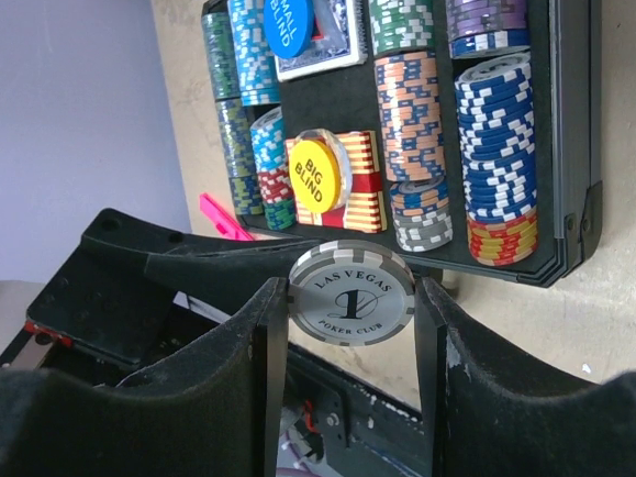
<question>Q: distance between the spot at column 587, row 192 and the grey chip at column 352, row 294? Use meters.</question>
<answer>0.151 meters or so.</answer>
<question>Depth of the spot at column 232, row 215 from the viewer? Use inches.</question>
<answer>About 23.7 inches.</answer>
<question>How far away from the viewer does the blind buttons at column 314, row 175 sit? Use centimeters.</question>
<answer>31.8 centimeters.</answer>
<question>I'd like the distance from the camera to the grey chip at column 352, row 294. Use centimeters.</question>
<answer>It's 14.8 centimeters away.</answer>
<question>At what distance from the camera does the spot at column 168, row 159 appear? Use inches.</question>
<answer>The camera is 28.8 inches from the spot at column 168, row 159.</answer>
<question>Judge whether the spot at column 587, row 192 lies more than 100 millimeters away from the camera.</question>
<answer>Yes</answer>
